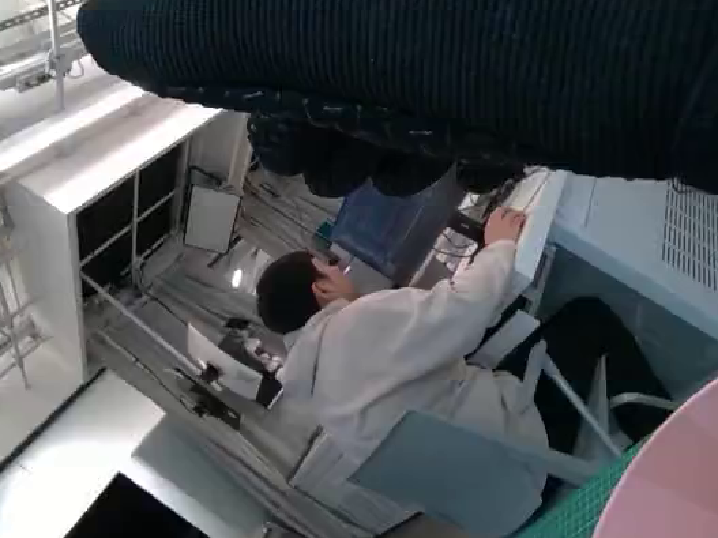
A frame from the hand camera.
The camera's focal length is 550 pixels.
The glove @ (448, 45) sits 6.7 centimetres from the camera.
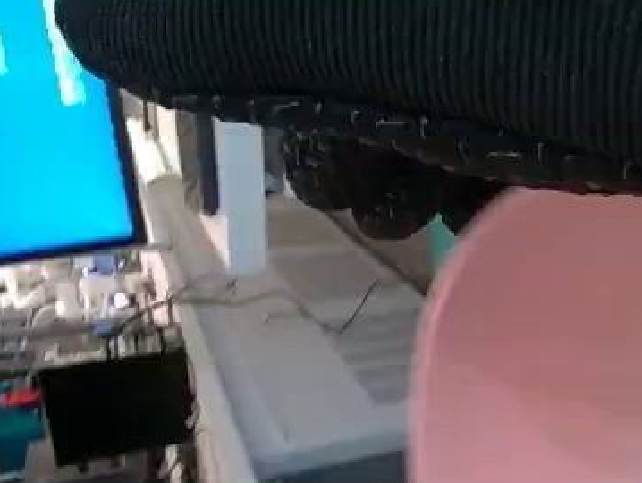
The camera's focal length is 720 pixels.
Pixel (512, 440) sits 19.1 centimetres from the camera.
